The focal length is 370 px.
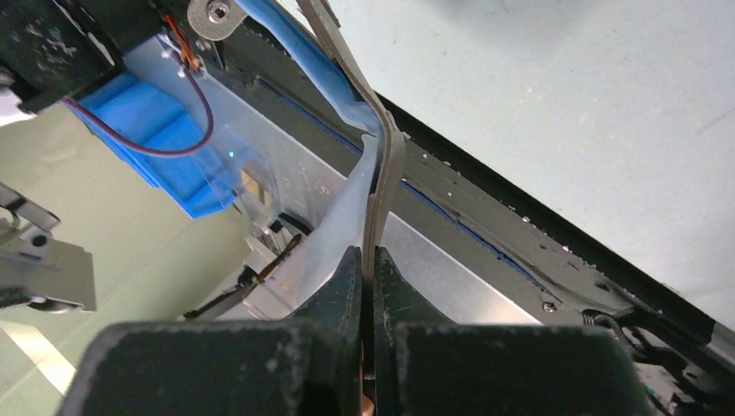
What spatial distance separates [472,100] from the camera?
213 mm

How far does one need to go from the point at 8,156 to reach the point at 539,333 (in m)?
1.513

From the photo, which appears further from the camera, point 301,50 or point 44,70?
point 44,70

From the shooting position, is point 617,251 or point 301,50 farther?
point 617,251

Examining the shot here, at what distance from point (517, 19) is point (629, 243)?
0.470ft

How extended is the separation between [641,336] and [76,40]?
49.8 centimetres

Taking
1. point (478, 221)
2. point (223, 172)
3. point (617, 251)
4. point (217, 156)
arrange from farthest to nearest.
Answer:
point (223, 172)
point (217, 156)
point (478, 221)
point (617, 251)

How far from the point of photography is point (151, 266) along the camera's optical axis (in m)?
1.636

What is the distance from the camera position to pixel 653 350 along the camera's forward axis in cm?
25.8

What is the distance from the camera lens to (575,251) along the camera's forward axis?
24.9 cm

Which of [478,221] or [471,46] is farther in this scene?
[478,221]

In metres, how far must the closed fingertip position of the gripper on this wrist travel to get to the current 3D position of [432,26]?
0.125

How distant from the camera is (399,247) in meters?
0.443

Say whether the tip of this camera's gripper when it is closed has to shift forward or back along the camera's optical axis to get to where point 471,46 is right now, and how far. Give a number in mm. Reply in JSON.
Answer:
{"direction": "forward", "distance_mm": 38}

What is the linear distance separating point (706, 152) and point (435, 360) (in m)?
0.183

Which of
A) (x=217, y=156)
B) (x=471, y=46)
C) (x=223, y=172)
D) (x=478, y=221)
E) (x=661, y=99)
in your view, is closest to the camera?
(x=661, y=99)

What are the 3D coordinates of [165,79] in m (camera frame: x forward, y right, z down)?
(0.566, -0.314, -0.199)

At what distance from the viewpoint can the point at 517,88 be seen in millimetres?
188

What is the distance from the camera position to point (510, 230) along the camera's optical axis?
278 millimetres

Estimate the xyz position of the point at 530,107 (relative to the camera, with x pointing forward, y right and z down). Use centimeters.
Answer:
(19.1, 8.2, -5.2)

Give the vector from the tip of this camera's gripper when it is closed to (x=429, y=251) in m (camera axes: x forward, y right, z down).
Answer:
(0.244, 0.063, 0.027)

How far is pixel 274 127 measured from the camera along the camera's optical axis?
16.67 inches

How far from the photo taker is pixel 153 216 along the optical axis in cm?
151.3

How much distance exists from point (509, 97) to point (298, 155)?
0.287 meters

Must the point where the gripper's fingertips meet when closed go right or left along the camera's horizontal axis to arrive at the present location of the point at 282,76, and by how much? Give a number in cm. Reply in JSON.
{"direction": "left", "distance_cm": 7.8}

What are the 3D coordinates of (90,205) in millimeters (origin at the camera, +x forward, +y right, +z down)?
(1308, -992, -13)

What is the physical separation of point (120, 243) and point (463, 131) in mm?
1619
